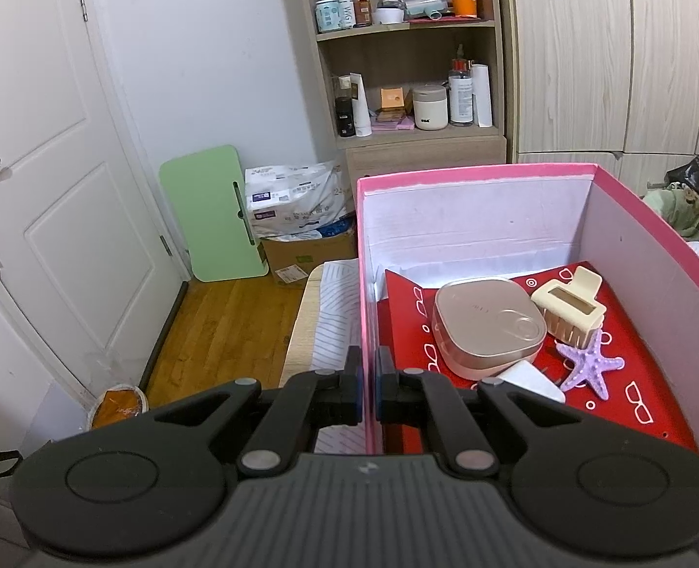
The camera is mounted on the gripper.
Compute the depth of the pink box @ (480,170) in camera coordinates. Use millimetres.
about 263 mm
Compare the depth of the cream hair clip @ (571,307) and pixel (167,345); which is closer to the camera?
the cream hair clip @ (571,307)
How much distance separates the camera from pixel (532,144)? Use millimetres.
about 889 mm
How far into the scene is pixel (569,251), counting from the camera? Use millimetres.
about 300 mm
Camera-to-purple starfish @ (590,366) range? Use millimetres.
about 212 mm
